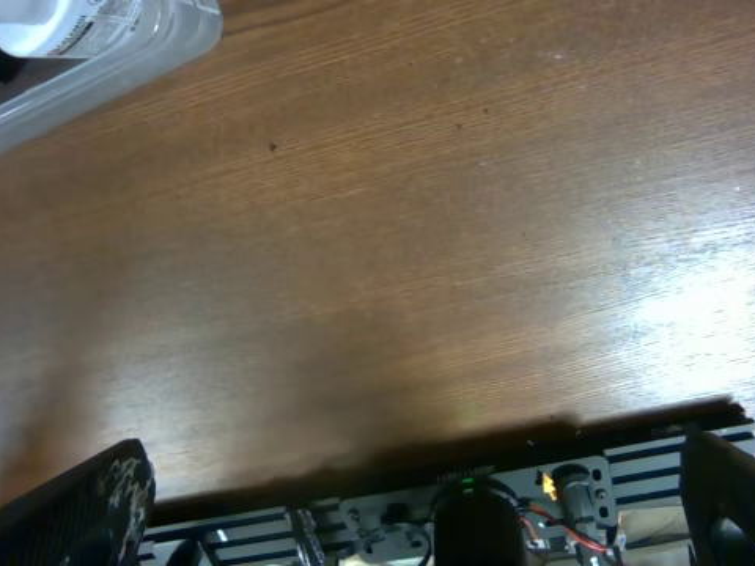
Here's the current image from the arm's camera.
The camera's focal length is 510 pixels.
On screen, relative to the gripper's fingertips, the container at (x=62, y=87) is higher.
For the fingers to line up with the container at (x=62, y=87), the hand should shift 20.8 cm to the left.
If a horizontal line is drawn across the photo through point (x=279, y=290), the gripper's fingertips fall below it.
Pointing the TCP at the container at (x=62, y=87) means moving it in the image up.
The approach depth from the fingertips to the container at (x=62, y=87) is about 26.2 cm.
